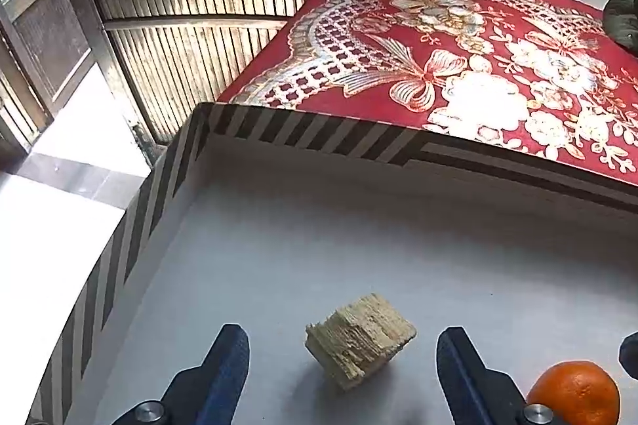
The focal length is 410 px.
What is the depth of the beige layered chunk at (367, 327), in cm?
12.5
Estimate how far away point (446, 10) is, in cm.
27.6
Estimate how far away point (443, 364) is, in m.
0.11
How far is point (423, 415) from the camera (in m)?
0.13
